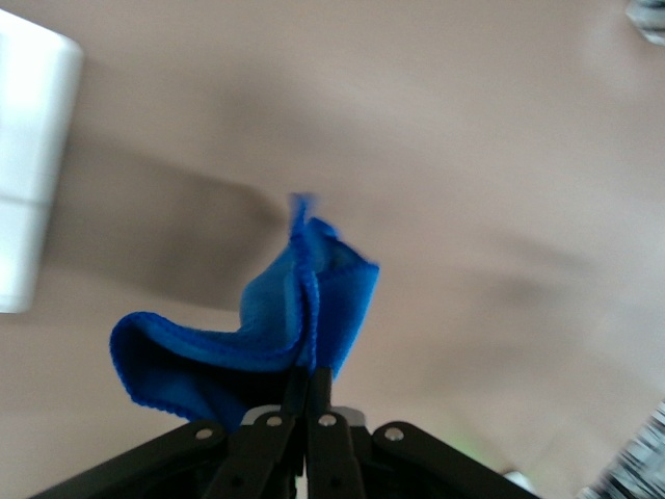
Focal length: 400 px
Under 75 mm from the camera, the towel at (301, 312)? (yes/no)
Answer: no
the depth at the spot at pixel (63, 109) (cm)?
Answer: 30.8 cm
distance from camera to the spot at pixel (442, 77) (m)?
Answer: 0.433 m
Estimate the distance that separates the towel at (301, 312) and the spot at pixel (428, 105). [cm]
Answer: 36.0 cm
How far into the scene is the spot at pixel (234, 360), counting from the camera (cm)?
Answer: 15.0 cm
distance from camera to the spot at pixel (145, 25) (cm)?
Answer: 30.7 cm
